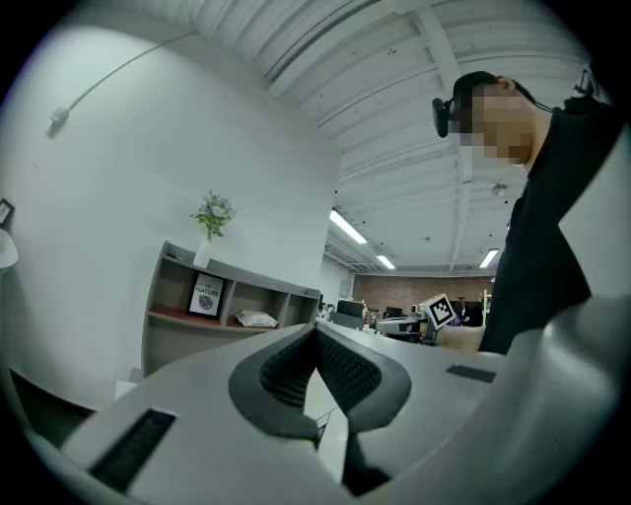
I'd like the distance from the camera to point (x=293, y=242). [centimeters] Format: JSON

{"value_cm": 100.9}

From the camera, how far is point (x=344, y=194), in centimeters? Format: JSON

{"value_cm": 230.4}

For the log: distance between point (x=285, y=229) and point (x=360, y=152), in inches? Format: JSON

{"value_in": 55.2}

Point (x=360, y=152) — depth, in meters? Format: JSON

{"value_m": 1.534}

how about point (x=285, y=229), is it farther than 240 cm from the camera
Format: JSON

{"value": false}

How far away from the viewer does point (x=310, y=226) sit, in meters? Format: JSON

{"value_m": 1.130}

